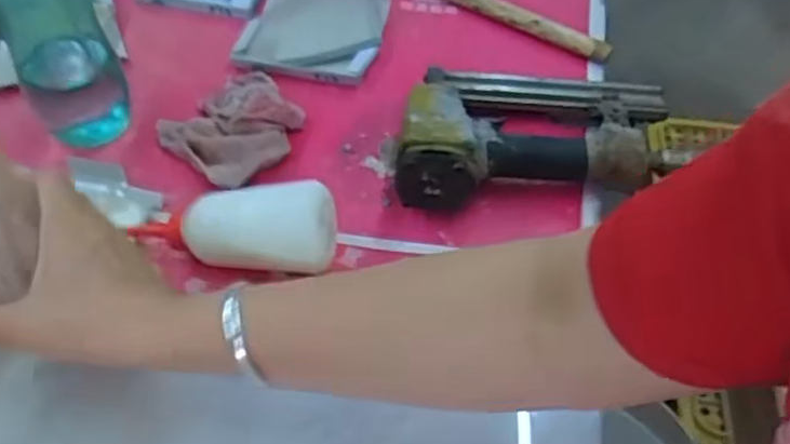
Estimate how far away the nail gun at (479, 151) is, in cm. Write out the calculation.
Edges: (409, 94), (667, 115)
True size ≈ 21.2 cm
Apparent size = √((667 − 409)² + (115 − 94)²) = 259 px
Focal length ≈ 750 px
Distance = focal length × true size / apparent size = 750 × 21.2 / 259 = 61.4 cm
